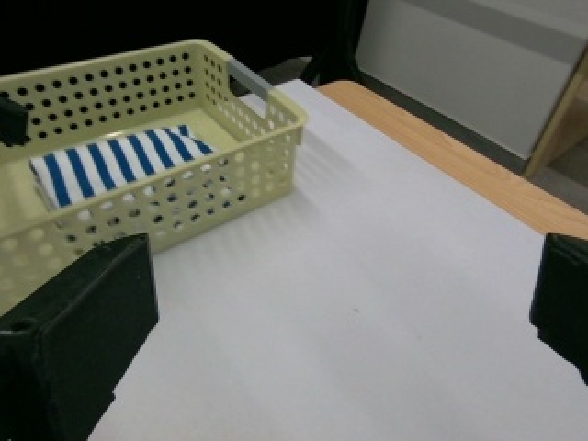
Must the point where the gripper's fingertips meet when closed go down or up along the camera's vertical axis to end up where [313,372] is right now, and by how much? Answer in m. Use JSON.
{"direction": "down", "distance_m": 0.093}

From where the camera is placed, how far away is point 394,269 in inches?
13.01

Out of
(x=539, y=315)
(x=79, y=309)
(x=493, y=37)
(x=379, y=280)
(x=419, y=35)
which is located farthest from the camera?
(x=419, y=35)

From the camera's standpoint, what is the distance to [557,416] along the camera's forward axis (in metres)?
0.25

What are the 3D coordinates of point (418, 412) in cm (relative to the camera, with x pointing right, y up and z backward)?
(7.9, -12.2, -24.8)

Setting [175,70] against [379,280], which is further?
[175,70]

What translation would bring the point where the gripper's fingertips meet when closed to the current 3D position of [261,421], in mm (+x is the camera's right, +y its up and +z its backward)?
(-32, -115, -131)

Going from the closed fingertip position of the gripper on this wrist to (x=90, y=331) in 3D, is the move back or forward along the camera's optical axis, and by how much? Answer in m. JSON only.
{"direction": "back", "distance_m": 0.044}

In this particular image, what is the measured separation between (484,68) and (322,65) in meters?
0.57

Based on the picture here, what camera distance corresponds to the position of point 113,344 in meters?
0.07

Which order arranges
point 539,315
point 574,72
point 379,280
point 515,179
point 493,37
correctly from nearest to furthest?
point 539,315, point 379,280, point 515,179, point 574,72, point 493,37

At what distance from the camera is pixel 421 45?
4.827 ft

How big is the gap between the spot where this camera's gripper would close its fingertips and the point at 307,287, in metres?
0.21

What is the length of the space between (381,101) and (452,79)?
3.413 ft

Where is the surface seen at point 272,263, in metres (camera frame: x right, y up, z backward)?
(-0.017, -0.036, -0.332)

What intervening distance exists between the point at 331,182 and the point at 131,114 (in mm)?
240

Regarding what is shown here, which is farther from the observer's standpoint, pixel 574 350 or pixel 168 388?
pixel 168 388

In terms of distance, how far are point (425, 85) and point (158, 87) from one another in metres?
1.33

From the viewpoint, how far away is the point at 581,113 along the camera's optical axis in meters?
1.32

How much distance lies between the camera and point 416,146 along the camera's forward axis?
0.49 m

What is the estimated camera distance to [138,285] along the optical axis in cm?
8.3

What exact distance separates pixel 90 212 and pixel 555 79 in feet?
4.52

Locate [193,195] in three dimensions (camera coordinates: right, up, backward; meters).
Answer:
(-0.078, 0.020, -0.317)

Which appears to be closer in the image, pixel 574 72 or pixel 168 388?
pixel 168 388

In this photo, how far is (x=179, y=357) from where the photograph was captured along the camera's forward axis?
0.891ft

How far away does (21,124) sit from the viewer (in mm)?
227

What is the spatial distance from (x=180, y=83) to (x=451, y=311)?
385mm
